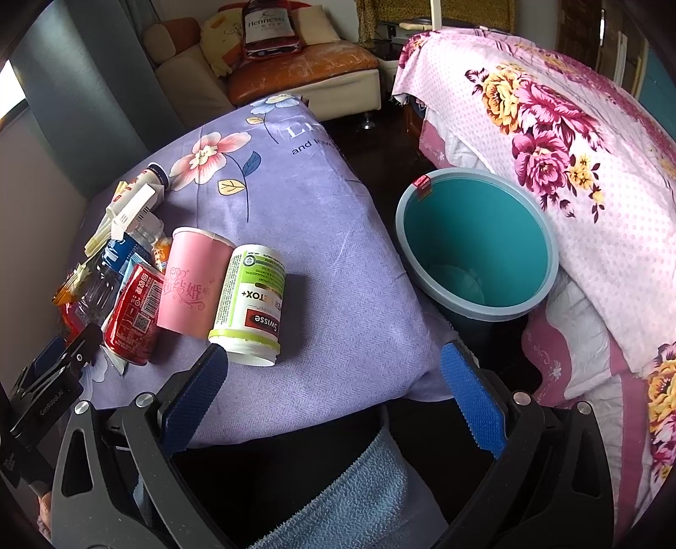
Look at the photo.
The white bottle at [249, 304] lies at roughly 17.6 cm from the camera.
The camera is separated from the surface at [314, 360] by 19.7 cm.
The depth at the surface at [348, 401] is 17.7 cm.
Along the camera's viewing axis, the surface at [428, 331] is 19.6 cm out.
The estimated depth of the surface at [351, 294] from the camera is 21.9 cm.
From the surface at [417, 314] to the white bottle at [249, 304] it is 13.1 cm.
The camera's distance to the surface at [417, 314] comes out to 20.3 cm.
